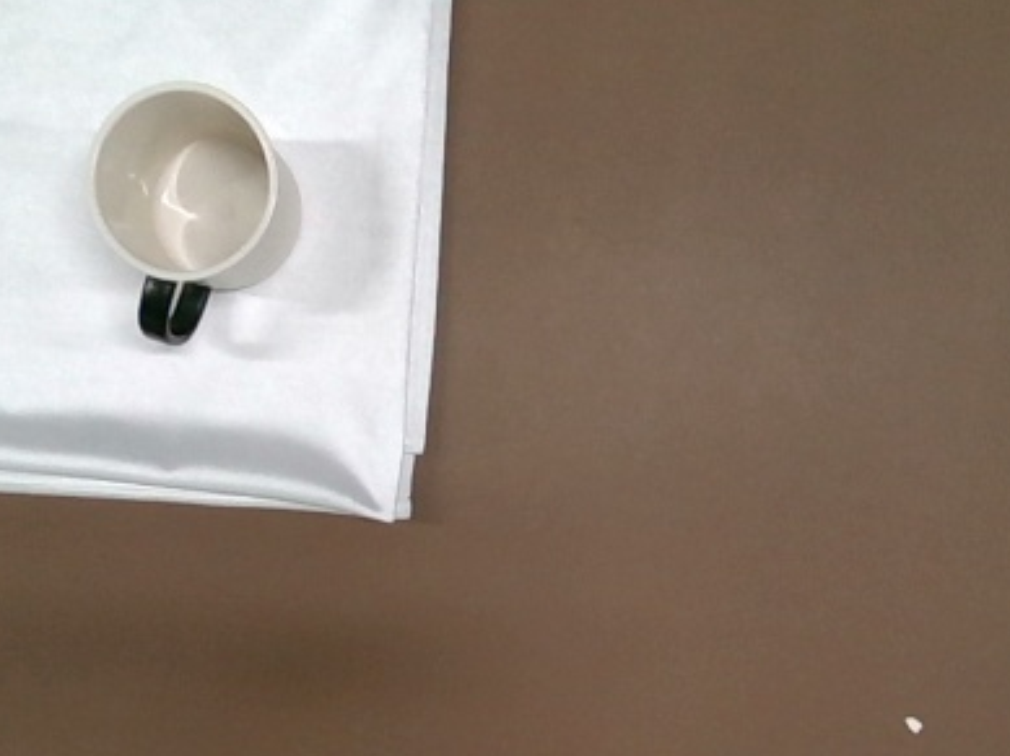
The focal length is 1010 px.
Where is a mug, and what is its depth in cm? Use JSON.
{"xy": [188, 172], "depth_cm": 56.7}
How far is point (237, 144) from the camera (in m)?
0.56
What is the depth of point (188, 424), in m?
0.57
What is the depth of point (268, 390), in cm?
56.9
